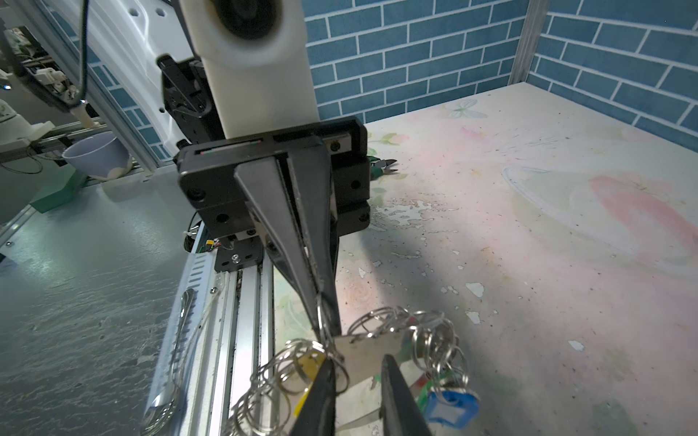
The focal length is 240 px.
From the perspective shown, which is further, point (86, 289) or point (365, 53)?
point (365, 53)

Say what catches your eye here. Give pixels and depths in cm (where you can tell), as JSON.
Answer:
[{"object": "yellow tag", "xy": [312, 365]}, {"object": "flat grey band", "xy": [372, 352]}, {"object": "blue tag", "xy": [449, 405]}, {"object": "pale cup", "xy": [96, 156], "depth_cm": 56.7}]

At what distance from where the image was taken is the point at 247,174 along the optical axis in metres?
0.110

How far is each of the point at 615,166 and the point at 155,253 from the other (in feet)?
2.561

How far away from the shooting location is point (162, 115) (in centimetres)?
28.4

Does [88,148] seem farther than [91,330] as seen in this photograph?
Yes

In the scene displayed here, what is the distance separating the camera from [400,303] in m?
0.299

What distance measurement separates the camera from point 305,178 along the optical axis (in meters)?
0.112

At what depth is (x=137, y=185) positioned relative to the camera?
1.886ft

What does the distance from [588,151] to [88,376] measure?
806 millimetres

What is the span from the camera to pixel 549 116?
53.6 cm

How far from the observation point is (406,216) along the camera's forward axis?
0.394 m

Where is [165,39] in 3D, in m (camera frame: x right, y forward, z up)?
(-0.160, 0.208, 0.149)

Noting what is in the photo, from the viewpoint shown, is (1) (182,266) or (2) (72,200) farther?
(2) (72,200)

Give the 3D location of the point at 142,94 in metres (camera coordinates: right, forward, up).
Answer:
(-0.237, 0.274, 0.140)

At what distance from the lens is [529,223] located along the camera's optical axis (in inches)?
13.94

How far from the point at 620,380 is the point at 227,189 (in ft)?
1.158

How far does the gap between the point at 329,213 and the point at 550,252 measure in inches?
13.36
